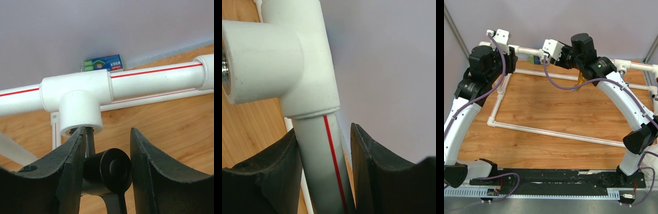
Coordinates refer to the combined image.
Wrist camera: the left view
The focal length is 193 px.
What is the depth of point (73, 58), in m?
0.603
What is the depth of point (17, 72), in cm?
58.0
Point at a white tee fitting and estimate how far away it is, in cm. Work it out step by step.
Position in the image: (81, 105)
Endpoints: (44, 108), (112, 100)
Size in the image = sqrt((112 - 44)**2 + (108 - 100)**2) = 68 px
Physical size ~ 6.1 cm
Distance from the camera = focal length * physical size / size in the image = 193 * 6.1 / 68 = 17.3 cm
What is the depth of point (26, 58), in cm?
55.0
